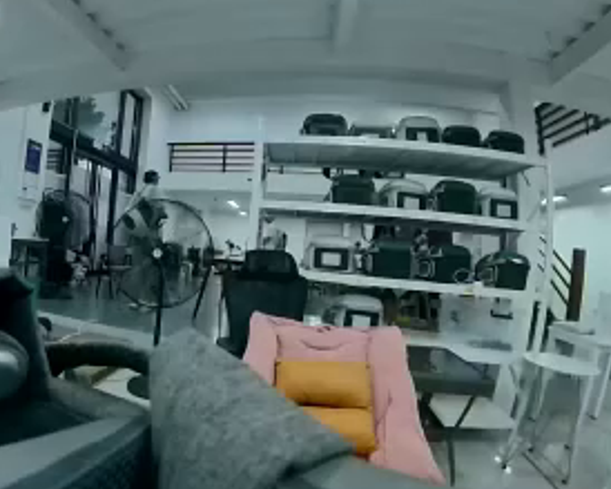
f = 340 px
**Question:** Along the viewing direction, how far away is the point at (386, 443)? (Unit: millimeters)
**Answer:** It's 1123 millimeters away.

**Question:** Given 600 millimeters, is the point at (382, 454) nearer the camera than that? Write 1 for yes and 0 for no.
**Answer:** 0

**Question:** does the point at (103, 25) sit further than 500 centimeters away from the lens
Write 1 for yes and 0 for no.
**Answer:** 0

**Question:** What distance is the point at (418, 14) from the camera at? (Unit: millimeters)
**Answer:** 2430 millimeters from the camera.

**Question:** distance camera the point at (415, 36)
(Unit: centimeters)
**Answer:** Depth: 270.8 centimeters.

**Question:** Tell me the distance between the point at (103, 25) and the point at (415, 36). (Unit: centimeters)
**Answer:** It comes to 259.7 centimeters.

